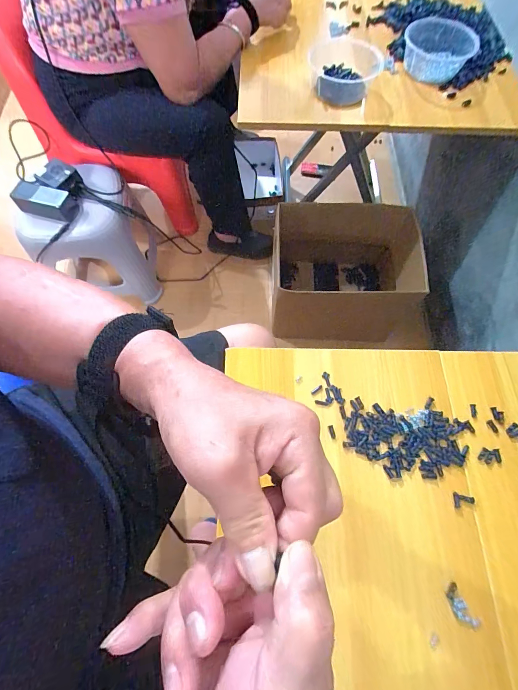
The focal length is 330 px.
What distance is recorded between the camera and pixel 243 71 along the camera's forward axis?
2.368 ft

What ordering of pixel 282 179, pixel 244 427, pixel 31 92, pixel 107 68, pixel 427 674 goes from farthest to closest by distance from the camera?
pixel 282 179, pixel 31 92, pixel 107 68, pixel 427 674, pixel 244 427

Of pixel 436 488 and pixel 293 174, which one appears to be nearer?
pixel 436 488

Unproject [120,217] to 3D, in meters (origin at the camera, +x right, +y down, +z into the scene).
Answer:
(-0.356, -0.330, 0.843)

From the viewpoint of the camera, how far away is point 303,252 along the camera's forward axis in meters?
1.068

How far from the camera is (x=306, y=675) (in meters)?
0.121

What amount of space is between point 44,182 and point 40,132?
20.2cm

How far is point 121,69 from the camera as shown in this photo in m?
0.775

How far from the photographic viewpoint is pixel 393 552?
360 millimetres

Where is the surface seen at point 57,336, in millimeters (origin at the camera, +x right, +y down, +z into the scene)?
(-133, -6, 216)

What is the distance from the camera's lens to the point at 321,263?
1098 mm

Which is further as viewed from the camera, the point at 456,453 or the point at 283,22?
the point at 283,22

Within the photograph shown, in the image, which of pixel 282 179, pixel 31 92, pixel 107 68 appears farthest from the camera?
pixel 282 179

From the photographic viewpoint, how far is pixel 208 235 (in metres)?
1.190

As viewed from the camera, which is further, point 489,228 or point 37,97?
point 37,97

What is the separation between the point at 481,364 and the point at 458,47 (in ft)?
2.308

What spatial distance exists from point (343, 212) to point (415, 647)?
89.4cm

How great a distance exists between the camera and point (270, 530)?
15.5cm

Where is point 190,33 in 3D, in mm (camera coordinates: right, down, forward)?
(-140, -634, 665)

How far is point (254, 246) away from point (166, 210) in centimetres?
32.2

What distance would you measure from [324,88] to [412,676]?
905mm

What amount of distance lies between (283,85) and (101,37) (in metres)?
0.411

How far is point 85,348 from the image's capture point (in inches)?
8.39
